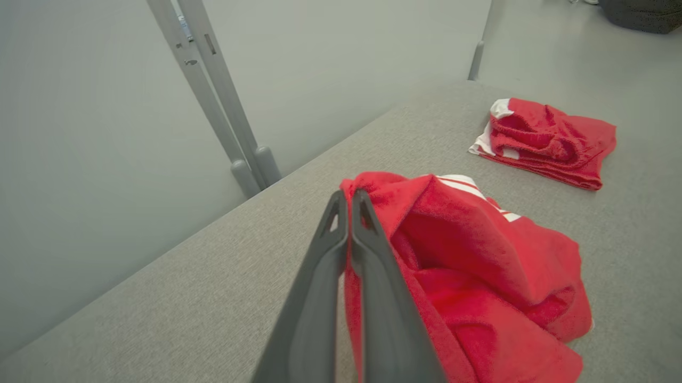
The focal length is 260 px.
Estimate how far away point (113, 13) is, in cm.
35.7
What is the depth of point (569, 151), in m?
0.327
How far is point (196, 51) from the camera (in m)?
0.457
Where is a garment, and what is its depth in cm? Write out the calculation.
Pixel: (555, 144)
Endpoints: (489, 122), (603, 158)
Size in the image = sqrt((603 - 489)^2 + (158 - 122)^2) = 120 px
Real size ≈ 15.3 cm
Distance = focal length * real size / size in the image = 260 * 15.3 / 120 = 33.1 cm
